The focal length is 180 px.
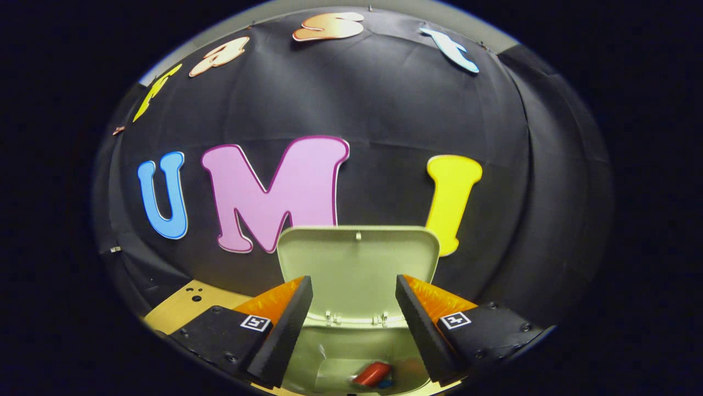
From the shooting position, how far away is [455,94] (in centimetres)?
30.2

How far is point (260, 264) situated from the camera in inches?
16.35

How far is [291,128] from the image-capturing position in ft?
1.026

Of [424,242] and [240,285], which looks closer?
[424,242]

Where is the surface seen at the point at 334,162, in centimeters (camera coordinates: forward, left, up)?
(33.9, 3.4, 9.0)

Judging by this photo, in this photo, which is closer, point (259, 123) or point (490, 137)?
point (259, 123)

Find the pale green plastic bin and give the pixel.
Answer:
[357,352]

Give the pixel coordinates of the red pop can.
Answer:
(372,374)

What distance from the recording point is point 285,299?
9.8cm

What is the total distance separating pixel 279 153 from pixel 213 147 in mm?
179

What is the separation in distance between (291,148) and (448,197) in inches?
14.43

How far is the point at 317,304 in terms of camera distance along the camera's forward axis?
8.40 inches

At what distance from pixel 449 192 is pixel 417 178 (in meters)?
0.093

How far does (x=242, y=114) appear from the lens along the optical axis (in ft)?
0.941

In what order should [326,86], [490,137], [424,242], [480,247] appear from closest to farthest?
1. [424,242]
2. [326,86]
3. [490,137]
4. [480,247]

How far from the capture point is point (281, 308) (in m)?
0.085

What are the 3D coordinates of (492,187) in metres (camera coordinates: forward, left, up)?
(0.377, -0.392, 0.050)

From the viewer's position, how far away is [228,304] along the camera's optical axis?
0.452 metres

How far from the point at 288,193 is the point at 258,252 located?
20.4 centimetres
